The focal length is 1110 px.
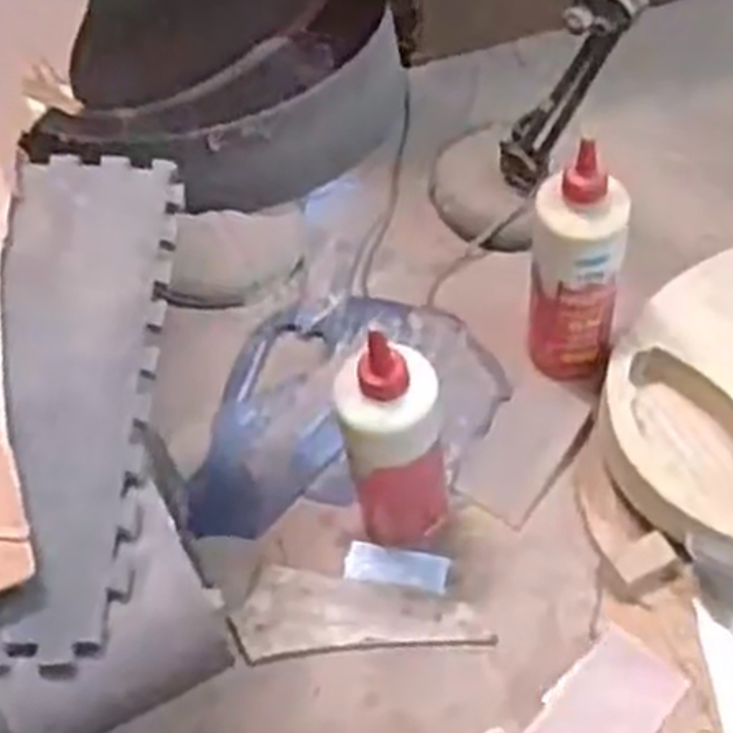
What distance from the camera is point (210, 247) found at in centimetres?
96.0

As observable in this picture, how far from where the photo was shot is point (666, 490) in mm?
786

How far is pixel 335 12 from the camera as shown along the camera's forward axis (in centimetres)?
107.6

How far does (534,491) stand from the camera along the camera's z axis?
828mm

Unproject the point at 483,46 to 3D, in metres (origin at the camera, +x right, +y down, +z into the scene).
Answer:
(0.115, -0.311, 1.073)

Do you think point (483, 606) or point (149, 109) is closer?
point (483, 606)

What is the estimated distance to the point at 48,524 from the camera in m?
0.544

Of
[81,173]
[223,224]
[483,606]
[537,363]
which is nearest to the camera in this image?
[81,173]

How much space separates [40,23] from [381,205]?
0.361m

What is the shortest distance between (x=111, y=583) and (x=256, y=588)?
0.282 meters

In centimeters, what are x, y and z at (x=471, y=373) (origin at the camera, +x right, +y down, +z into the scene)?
(8.5, 0.5, 88.5)

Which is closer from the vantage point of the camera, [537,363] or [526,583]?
[526,583]

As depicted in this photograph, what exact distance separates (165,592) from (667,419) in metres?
0.416

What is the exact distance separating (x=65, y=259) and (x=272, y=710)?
337 millimetres

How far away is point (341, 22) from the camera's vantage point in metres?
1.081

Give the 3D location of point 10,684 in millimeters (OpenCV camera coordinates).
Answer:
(-160, 143, 520)

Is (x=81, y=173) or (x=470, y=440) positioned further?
(x=470, y=440)

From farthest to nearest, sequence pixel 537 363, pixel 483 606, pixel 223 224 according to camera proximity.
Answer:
pixel 223 224
pixel 537 363
pixel 483 606

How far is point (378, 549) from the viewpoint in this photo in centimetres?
82.4

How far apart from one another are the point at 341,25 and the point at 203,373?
39.0 centimetres

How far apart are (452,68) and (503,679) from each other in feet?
1.948

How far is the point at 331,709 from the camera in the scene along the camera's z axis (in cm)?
76.0

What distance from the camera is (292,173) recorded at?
990mm
